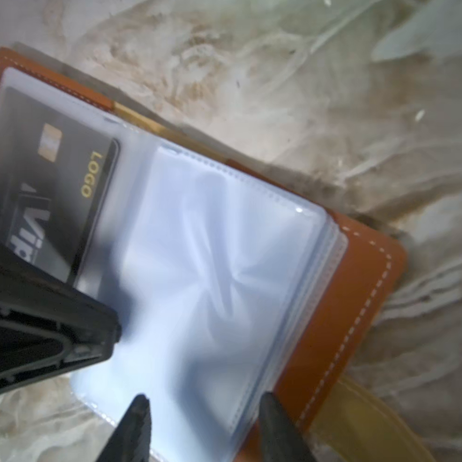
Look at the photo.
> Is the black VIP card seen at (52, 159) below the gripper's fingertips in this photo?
no
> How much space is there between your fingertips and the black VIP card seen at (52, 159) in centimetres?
10 cm
